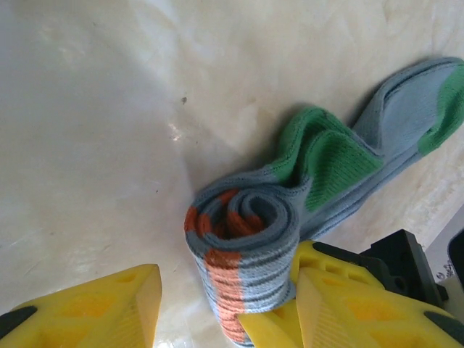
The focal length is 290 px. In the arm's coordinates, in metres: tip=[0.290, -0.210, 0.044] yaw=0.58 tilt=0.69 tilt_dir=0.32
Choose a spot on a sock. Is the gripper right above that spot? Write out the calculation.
Sock: pixel (327, 160)
Spot straight below the gripper: (221, 271)
Gap right in the image ~ 0.066 m
Gap up in the image ~ 0.015 m
Image right, in the arm's axes = (cos(yaw), sin(yaw)) = (cos(0.58), sin(0.58)) = (0.836, 0.548)
Image up, in the arm's axes = (-sin(yaw), cos(yaw)) = (-0.548, 0.836)
Move = gap right * image right + gap up * image up = 0.066 * (0.836, 0.548) + 0.015 * (-0.548, 0.836) = (0.047, 0.049) m
Goal = tip + move = (0.290, -0.210) + (0.047, 0.049) = (0.337, -0.161) m
Distance to move = sqrt(0.047**2 + 0.049**2) = 0.068 m
Lined up (within 0.02 m)? 0.068 >= 0.02, so no
